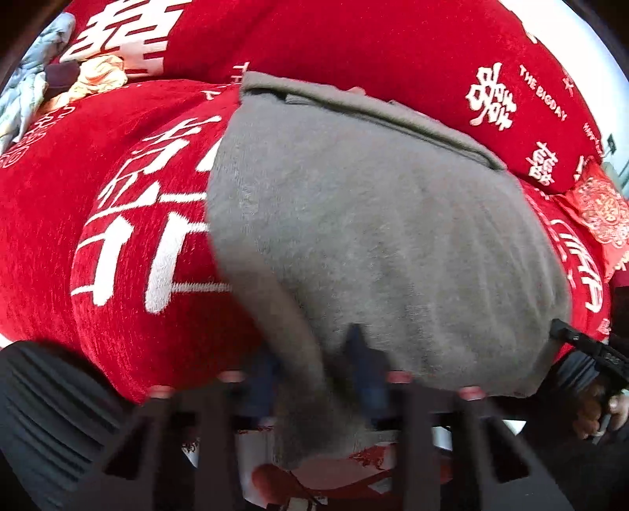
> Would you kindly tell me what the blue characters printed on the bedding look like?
The characters are white, not blue.
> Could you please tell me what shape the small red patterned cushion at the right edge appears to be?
It appears to be roughly square with pointed corners.
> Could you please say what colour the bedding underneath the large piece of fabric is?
The bedding is red.
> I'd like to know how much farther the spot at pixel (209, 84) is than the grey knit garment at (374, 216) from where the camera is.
Around 0.200 metres
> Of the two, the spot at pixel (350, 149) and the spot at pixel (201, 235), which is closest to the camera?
The spot at pixel (201, 235)
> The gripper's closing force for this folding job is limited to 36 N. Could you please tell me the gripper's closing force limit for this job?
The closing force limit is 36 N.
